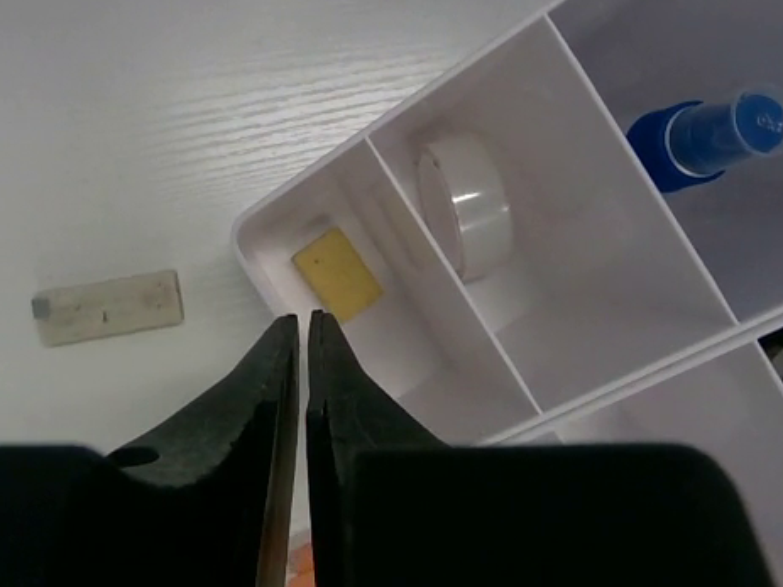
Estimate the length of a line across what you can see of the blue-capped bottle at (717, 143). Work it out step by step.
True size ≈ 1.7 cm
Opposite edges: (706, 103), (725, 169)
Apparent size = √((725 - 706)² + (169 - 103)²) = 69 px
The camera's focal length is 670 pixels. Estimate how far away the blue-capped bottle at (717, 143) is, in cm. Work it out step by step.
Distance from the camera = focal length × true size / apparent size = 670 × 1.7 / 69 = 16.5 cm
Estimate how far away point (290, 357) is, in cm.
11.5
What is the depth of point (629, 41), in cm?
21.7
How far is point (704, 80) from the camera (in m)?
0.192
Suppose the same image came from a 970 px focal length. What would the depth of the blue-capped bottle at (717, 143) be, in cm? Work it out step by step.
Distance from the camera = focal length × true size / apparent size = 970 × 1.7 / 69 = 23.9 cm
